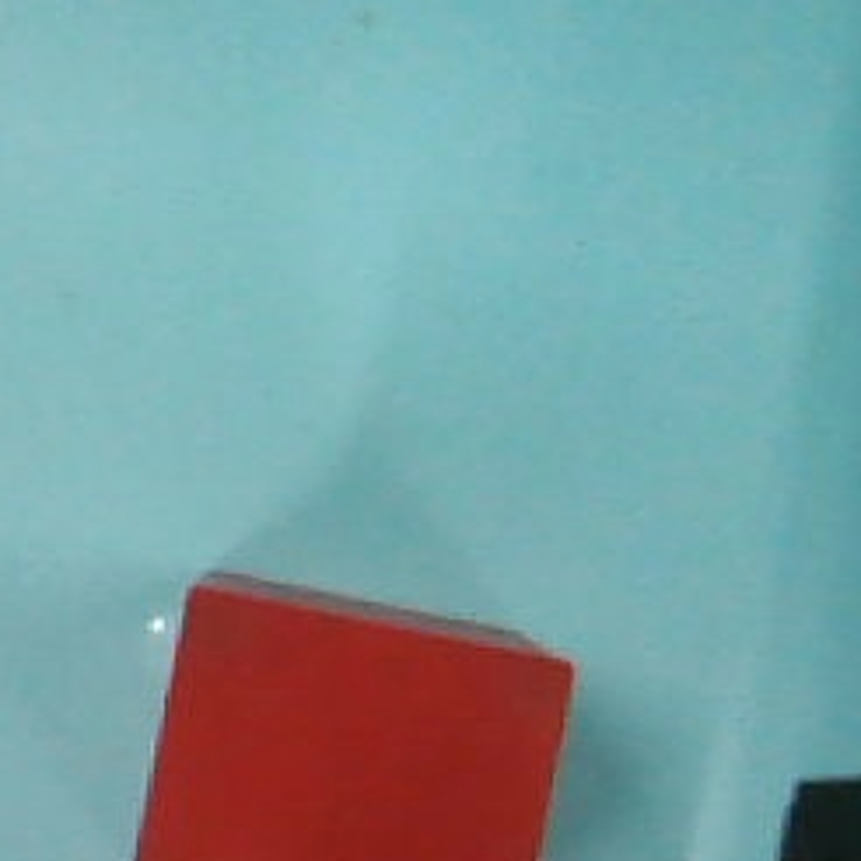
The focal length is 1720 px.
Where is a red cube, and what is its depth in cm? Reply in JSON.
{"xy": [358, 754], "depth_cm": 15.4}
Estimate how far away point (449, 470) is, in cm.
19.4
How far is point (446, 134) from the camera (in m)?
0.197
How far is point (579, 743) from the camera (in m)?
0.192
